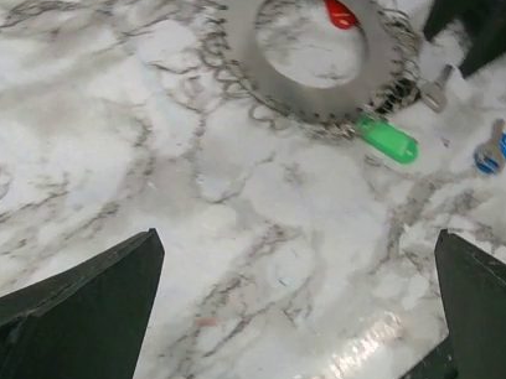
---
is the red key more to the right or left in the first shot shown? Right.
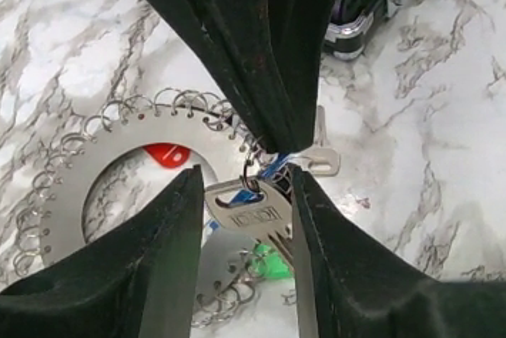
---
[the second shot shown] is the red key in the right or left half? Left.
